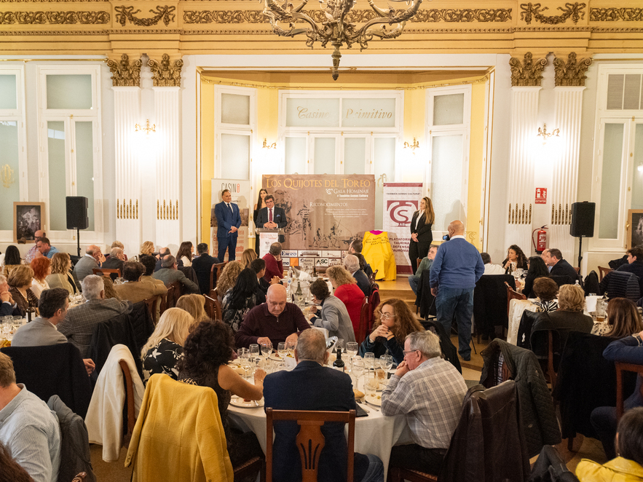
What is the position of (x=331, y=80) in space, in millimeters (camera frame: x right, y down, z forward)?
(221, -3440, 12351)

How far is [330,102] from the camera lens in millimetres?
12588

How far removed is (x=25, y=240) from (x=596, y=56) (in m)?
11.1

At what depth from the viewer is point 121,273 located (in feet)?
26.9

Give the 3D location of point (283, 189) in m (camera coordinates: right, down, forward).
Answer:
(-0.78, -1.06, 11.86)

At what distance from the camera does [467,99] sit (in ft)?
37.6

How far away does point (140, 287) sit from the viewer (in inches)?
235

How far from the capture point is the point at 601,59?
10168mm

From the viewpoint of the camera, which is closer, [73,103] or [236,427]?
[236,427]

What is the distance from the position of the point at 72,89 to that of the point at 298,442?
10.1 meters

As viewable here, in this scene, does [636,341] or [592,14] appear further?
[592,14]

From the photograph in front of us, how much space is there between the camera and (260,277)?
665cm

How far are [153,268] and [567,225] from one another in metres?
7.32

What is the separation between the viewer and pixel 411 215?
39.0ft

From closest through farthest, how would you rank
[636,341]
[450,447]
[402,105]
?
[450,447]
[636,341]
[402,105]

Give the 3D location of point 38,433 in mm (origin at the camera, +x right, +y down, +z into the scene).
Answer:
(-1168, 795, 2326)

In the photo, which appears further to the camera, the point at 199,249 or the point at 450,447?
the point at 199,249

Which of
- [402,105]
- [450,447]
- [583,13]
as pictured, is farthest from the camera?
[402,105]

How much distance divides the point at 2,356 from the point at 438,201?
1048cm

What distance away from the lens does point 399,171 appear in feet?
40.6

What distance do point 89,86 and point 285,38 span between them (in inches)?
151

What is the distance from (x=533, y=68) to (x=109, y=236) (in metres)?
8.41

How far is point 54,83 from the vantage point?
10.9 meters
